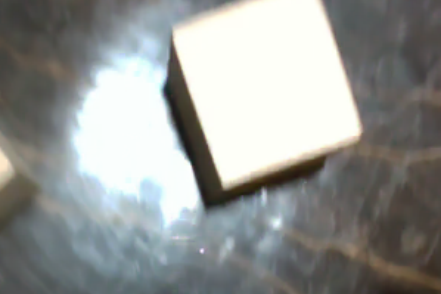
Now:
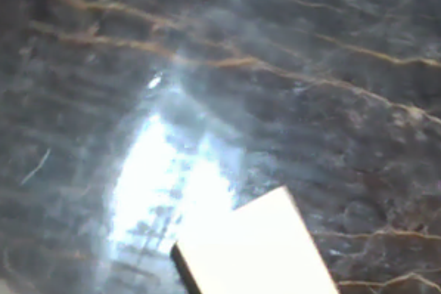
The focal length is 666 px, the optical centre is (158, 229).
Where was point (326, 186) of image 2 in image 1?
[359, 35]
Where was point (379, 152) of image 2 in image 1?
[427, 5]
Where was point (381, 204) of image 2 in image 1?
[420, 65]
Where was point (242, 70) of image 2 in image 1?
out of view
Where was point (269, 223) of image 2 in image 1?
[286, 33]
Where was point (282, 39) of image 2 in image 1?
out of view
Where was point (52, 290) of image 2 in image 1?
[19, 109]
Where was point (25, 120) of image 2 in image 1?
out of view
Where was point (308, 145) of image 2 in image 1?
out of view
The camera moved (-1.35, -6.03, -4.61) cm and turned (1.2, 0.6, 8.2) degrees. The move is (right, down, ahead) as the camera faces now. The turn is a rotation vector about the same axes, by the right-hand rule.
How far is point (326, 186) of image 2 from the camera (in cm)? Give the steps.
Same point in image 1: (359, 35)
Lens distortion: small
Corrected for the turn = (359, 35) rotated by (-1.2, -0.6, -8.2) degrees = (322, 25)
Parallax in y = 25 - 186 = -161 px
Pixels from centre = 25 - 229 = -204 px
Depth = (focal length · move down - pixels from centre · move ahead) / parallax = (666 · (-6.03) - (-204) · (-4.61)) / (-161) = (-4015.98 - 940.44) / (-161) = -4956.42 / (-161) = 30.8 cm
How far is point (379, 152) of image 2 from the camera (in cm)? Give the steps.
Same point in image 1: (427, 5)
Lens distortion: small
Corrected for the turn = (427, 5) rotated by (-1.2, -0.6, -8.2) degrees = (384, -14)
Parallax in y = -14 - 152 = -166 px
Pixels from centre = -14 - 229 = -243 px
Depth = (focal length · move down - pixels from centre · move ahead) / parallax = (666 · (-6.03) - (-243) · (-4.61)) / (-166) = (-4015.98 - 1120.23) / (-166) = -5136.21 / (-166) = 30.9 cm
